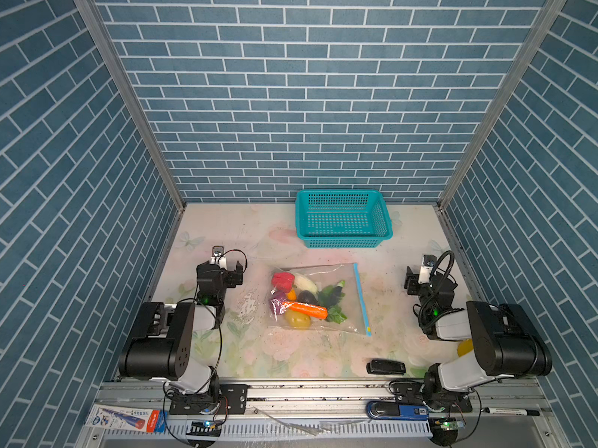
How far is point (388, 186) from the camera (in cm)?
119.6
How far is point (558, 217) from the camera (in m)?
0.709
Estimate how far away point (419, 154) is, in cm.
107.9
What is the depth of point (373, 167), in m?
1.120
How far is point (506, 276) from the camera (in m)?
0.890
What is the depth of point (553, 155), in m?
0.728
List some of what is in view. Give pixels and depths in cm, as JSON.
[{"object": "black avocado toy", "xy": [305, 296], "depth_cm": 89.5}, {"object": "dark eggplant toy", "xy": [332, 298], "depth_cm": 94.1}, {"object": "green leafy vegetable toy", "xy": [335, 314], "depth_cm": 85.4}, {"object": "yellow potato toy", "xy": [298, 322], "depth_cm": 85.3}, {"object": "teal plastic basket", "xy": [325, 218], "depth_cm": 118.5}, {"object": "purple onion toy", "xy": [279, 297], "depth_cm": 83.5}]
